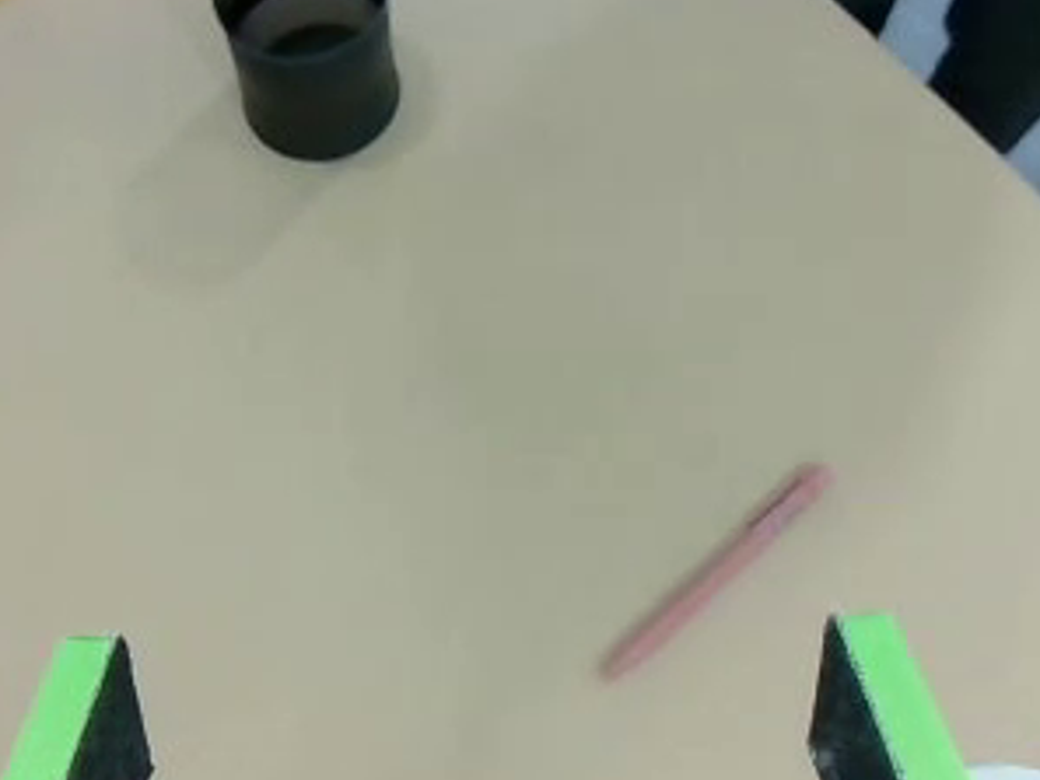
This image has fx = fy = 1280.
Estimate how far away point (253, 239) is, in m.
0.626
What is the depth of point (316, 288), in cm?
61.6
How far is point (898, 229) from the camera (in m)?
0.624
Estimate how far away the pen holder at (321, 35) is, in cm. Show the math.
Physical size ≈ 7.1 cm
Edges: (229, 44), (386, 30)
Apparent size = √((386 − 229)² + (44 − 30)²) = 158 px
Depth = focal length × physical size ÷ apparent size = 1280 × 7.1 ÷ 158 = 57.5 cm
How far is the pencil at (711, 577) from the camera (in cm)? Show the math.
Physical size ≈ 14.0 cm
Edges: (609, 677), (825, 467)
Apparent size = √((825 − 609)² + (677 − 467)²) = 301 px
Depth = focal length × physical size ÷ apparent size = 1280 × 14.0 ÷ 301 = 59.5 cm
